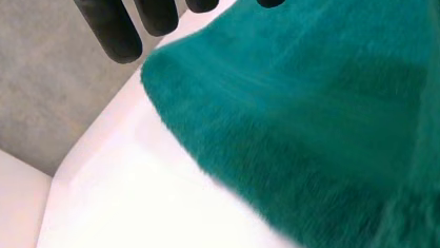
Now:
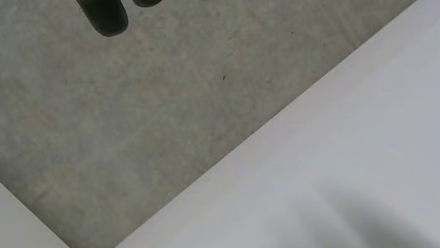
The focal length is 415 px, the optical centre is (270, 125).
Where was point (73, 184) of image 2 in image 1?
[5, 96]
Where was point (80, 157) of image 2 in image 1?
[4, 66]
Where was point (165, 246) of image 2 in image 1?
[117, 131]
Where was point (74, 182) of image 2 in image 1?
[5, 93]
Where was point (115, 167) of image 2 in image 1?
[46, 70]
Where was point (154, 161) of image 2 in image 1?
[87, 58]
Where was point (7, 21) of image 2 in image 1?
out of view
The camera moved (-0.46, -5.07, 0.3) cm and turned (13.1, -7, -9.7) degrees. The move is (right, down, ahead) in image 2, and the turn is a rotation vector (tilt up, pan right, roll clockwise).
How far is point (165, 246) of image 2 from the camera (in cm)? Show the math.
Same point in image 1: (117, 131)
Lens distortion: small
Without the rotation = (117, 131) rotated by (-13.1, 7, 9.7) degrees = (163, 204)
Disparity in y = 204 - 246 = -42 px
Pixels from centre = 204 - 125 = 79 px
Depth = (focal length * move down - pixels from centre * move ahead) / disparity = (415 * (-5.07) - 79 * 0.3) / (-42) = (-2104.05 - 23.7) / (-42) = -2127.75 / (-42) = 50.7 cm
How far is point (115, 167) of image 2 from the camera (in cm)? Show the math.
Same point in image 1: (46, 70)
Lens distortion: small
Without the rotation = (46, 70) rotated by (-13.1, 7, 9.7) degrees = (114, 135)
Disparity in y = 135 - 167 = -32 px
Pixels from centre = 135 - 125 = 10 px
Depth = (focal length * move down - pixels from centre * move ahead) / disparity = (415 * (-5.07) - 10 * 0.3) / (-32) = (-2104.05 - 3) / (-32) = -2107.05 / (-32) = 65.8 cm
